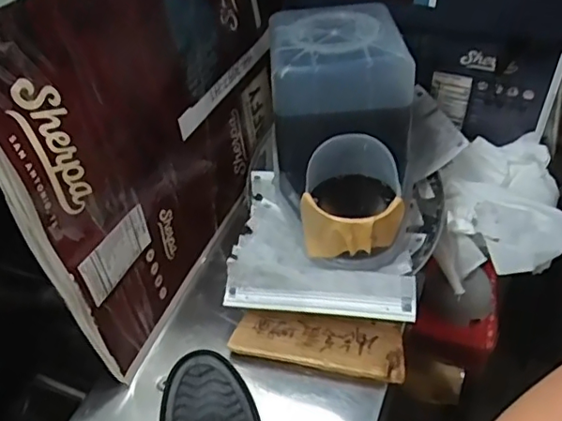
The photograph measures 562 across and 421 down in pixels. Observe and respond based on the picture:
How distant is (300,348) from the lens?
50.2 centimetres

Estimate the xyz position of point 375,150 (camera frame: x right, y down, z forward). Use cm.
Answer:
(8.7, -5.5, 50.3)

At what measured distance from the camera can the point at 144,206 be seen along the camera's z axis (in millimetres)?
493

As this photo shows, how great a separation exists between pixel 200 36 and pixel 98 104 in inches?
6.52

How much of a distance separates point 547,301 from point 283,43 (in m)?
0.78

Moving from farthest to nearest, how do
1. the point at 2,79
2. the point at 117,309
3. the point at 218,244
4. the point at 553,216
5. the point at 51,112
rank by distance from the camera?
the point at 218,244 → the point at 553,216 → the point at 117,309 → the point at 51,112 → the point at 2,79

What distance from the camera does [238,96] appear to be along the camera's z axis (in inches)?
24.98

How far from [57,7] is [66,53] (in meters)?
0.03

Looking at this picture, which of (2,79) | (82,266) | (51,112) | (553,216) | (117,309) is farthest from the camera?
(553,216)

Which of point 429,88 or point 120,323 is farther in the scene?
point 429,88

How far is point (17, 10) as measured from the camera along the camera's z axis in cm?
34.7

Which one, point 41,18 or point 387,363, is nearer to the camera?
point 41,18

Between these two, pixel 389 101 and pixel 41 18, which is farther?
pixel 389 101

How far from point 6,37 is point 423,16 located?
461 millimetres

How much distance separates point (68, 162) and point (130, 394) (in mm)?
223

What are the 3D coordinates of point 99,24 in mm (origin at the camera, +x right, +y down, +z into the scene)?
(-138, -141, 411)

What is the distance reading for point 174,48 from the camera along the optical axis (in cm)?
49.9

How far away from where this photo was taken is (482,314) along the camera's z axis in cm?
79.9

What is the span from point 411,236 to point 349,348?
4.96 inches

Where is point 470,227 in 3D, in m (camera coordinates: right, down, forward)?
(0.195, 0.017, 0.572)

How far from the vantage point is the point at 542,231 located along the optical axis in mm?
576

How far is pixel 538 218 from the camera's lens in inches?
22.93

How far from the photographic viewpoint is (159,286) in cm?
53.8
